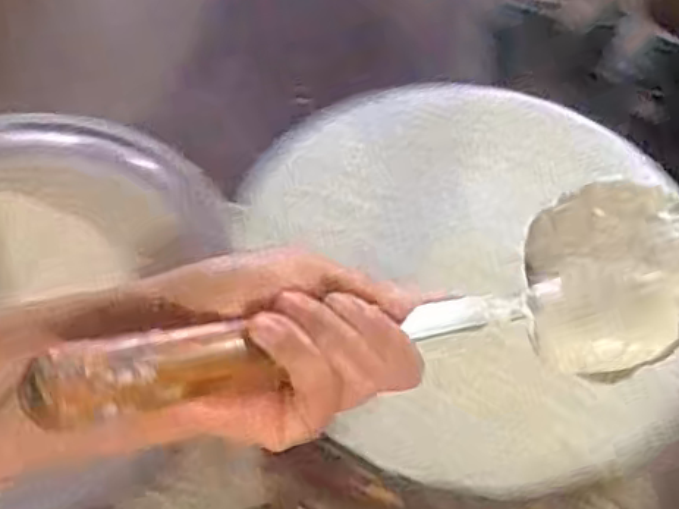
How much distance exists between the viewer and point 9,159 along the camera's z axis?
3.298 ft

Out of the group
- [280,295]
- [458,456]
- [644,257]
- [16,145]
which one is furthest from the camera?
[16,145]

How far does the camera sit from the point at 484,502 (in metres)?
0.619

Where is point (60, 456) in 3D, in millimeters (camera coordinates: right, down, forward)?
(-113, 82, 353)

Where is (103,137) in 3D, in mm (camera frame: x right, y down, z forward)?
(-270, -134, 991)

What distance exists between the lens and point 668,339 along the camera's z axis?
1.439ft

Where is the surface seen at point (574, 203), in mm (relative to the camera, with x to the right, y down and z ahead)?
(131, -29, 481)

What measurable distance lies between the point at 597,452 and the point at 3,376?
433 millimetres

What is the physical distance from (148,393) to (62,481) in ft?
1.692

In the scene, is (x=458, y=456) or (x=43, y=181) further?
(x=43, y=181)

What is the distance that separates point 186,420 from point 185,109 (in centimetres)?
200.9

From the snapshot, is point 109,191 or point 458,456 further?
point 109,191

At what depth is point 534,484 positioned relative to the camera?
0.609 meters

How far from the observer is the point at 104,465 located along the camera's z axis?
0.768 metres

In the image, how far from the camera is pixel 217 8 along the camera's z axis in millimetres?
2282

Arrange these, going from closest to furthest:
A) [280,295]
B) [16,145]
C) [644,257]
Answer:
[280,295] → [644,257] → [16,145]

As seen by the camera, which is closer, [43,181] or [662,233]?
[662,233]

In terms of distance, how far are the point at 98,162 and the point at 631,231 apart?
0.702 metres

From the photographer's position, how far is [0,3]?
2495 millimetres

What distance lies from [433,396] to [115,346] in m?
0.374

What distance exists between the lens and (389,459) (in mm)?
614

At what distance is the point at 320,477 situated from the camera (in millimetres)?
739

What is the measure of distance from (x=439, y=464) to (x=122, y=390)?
372 mm
